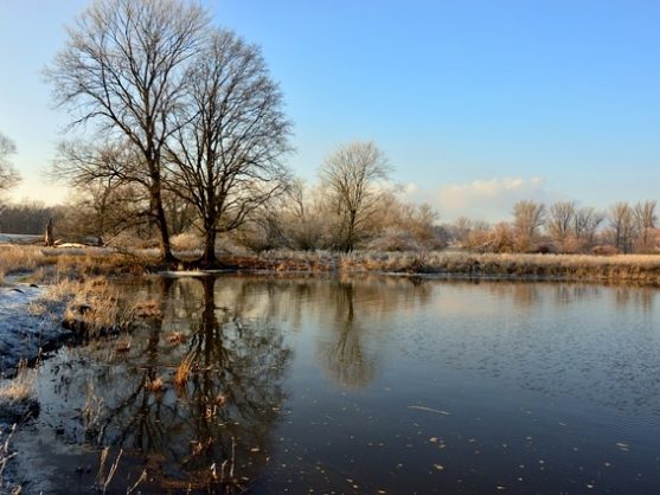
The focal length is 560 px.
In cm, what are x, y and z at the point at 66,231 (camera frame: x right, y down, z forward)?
(-1478, -90, 3178)

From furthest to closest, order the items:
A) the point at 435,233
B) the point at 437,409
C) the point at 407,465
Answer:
1. the point at 435,233
2. the point at 437,409
3. the point at 407,465

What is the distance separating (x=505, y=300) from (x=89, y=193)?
20.4m

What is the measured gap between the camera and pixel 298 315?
15553 mm

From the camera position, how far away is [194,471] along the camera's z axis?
5.31m

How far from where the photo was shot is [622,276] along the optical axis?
108ft

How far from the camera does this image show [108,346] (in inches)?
421

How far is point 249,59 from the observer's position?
30.1 metres

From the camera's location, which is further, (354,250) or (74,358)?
(354,250)

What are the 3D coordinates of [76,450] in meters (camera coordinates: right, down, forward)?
(-2.57, 2.06, 5.72)

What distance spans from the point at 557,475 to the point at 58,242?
38.4 m

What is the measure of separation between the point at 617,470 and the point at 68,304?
11286mm

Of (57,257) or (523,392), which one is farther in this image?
(57,257)

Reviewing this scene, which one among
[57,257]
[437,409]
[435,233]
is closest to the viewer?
[437,409]

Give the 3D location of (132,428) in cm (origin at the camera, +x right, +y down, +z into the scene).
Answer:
(-227, 207, 647)

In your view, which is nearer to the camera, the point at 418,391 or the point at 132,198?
the point at 418,391

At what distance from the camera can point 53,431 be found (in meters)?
6.18

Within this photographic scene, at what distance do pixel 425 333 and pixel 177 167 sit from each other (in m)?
20.8

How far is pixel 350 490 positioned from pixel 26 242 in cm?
4290

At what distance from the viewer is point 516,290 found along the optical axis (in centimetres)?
2431

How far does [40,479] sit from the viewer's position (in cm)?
502

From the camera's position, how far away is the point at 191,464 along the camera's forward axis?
5464mm

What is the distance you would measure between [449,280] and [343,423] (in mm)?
23803
